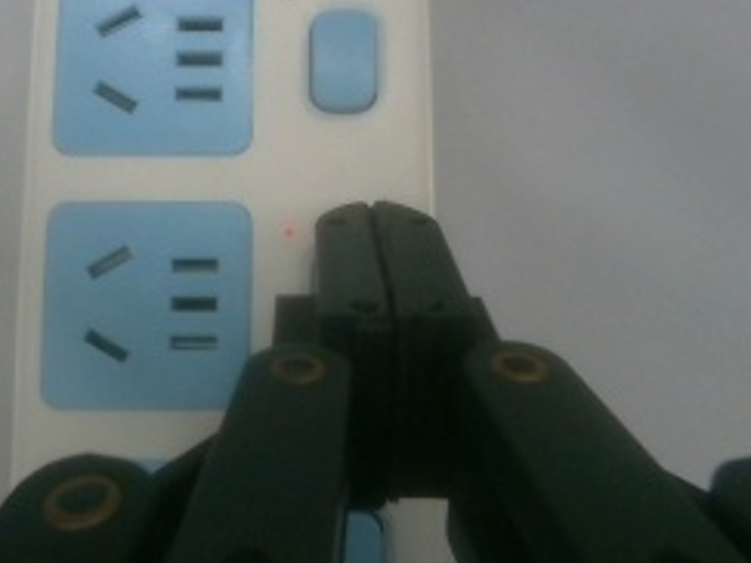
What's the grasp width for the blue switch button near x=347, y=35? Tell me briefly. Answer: I'd say 0.4 in.
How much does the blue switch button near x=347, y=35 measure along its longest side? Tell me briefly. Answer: About 0.7 in.
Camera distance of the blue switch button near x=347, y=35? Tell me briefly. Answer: Depth: 4.6 in.
